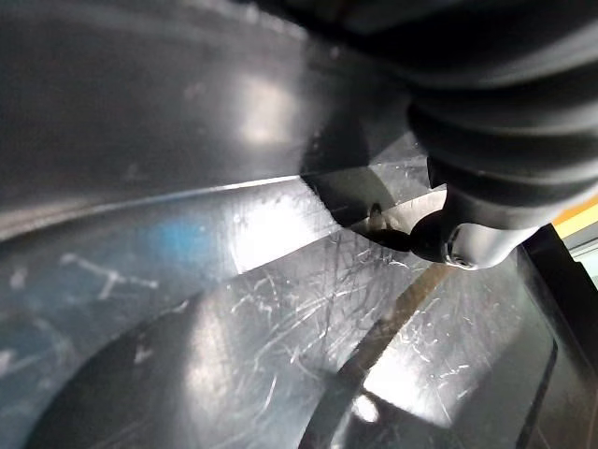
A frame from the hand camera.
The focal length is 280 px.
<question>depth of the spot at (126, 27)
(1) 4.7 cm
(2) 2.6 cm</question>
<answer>(1) 4.7 cm</answer>
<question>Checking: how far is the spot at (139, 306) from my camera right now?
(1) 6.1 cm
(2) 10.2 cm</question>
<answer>(2) 10.2 cm</answer>
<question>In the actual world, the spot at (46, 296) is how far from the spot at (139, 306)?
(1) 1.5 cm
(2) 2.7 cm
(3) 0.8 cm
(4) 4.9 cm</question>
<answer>(4) 4.9 cm</answer>
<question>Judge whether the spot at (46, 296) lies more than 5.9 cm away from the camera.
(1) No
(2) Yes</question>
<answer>(2) Yes</answer>
